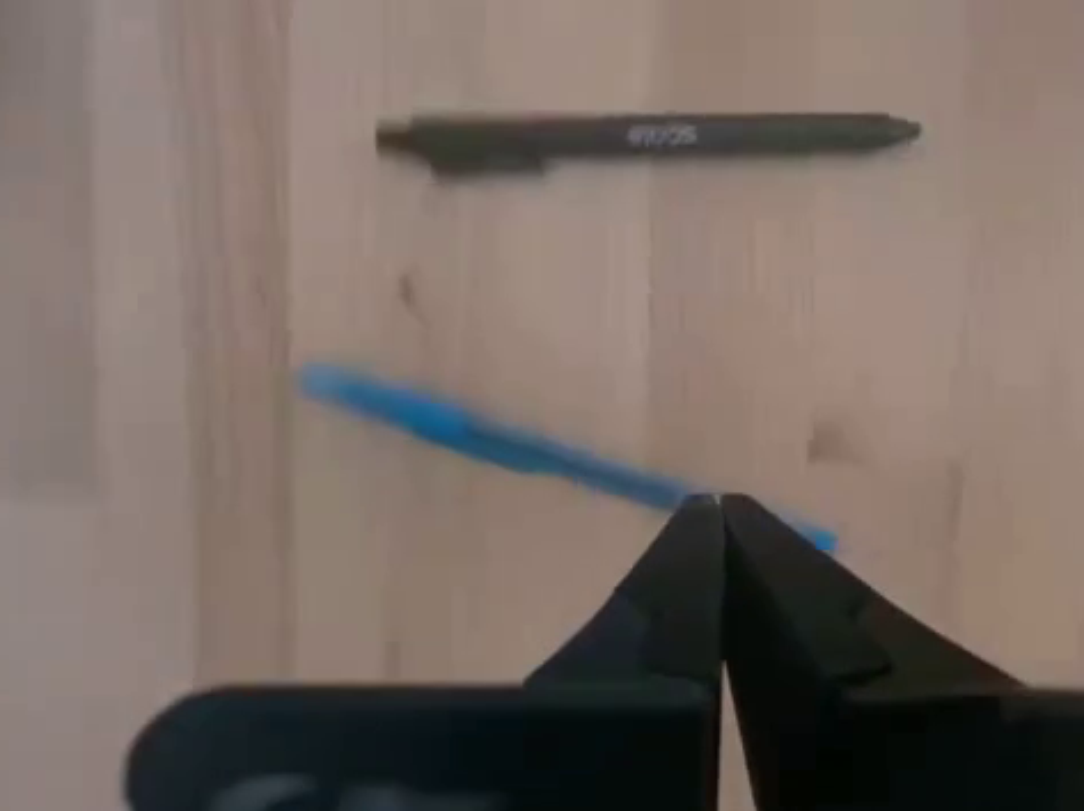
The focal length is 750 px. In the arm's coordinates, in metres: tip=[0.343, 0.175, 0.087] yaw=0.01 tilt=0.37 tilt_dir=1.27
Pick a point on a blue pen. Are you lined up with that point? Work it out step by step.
Blue pen: at (519, 447)
Where the gripper would land: (629, 475)
Offset right in the image ≈ -0.030 m
Offset up in the image ≈ 0.007 m
Image right, in the arm's axes = (cos(yaw), sin(yaw)) = (cos(0.01), sin(0.01)) = (1.000, 0.010)
Image up, in the arm's axes = (-sin(yaw), cos(yaw)) = (-0.010, 1.000)
Move = offset right × image right + offset up × image up = -0.030 × (1.000, 0.010) + 0.007 × (-0.010, 1.000) = (-0.030, 0.007) m
New position = tip + move = (0.343, 0.175) + (-0.030, 0.007) = (0.313, 0.182) m
Distance to move = √((-0.030)² + 0.007²) = 0.031 m
Lined up (within 0.02 m)? 0.031 ≥ 0.02, so no
